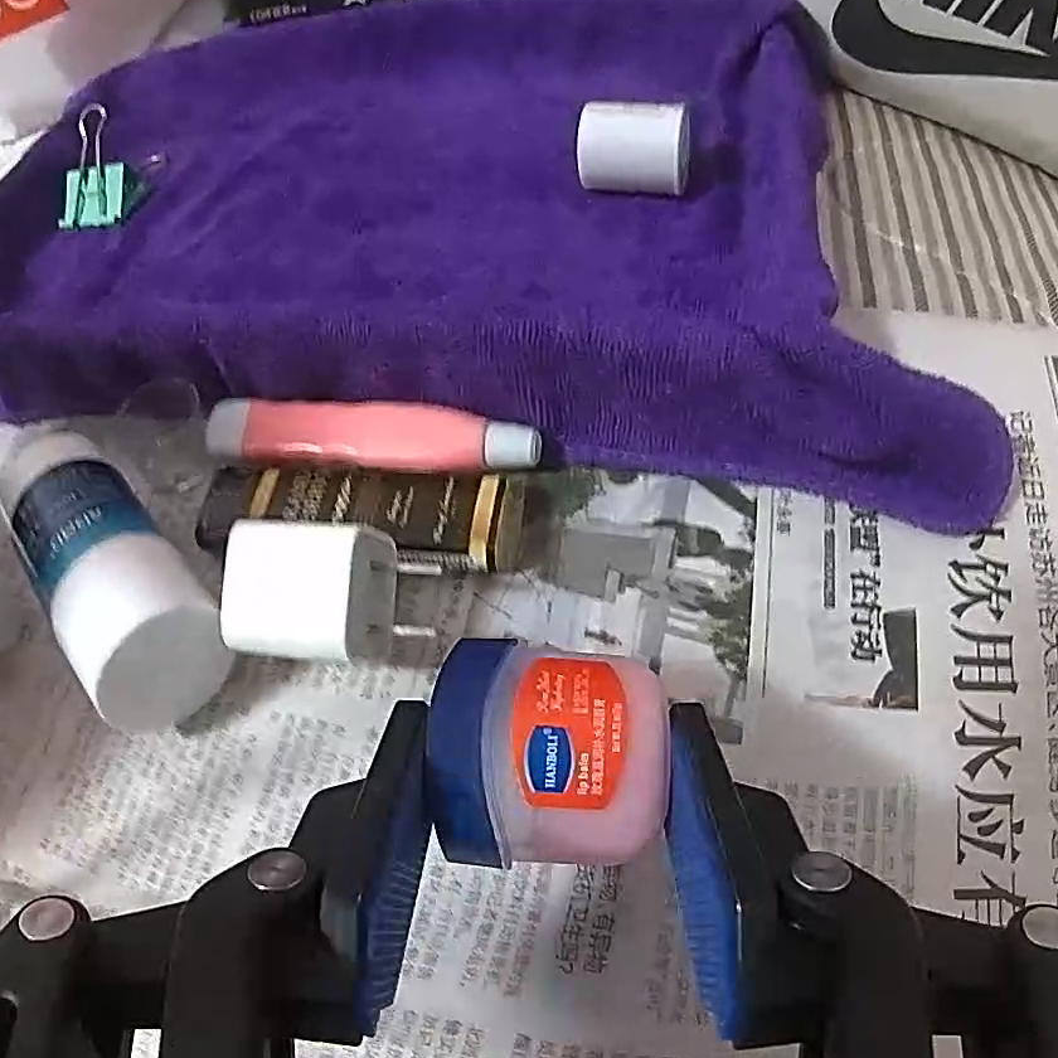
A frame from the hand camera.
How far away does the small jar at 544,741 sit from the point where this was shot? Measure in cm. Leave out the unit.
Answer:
10.4
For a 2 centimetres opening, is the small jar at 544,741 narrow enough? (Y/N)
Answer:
N
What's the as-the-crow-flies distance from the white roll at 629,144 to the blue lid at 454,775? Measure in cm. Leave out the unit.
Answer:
18.8
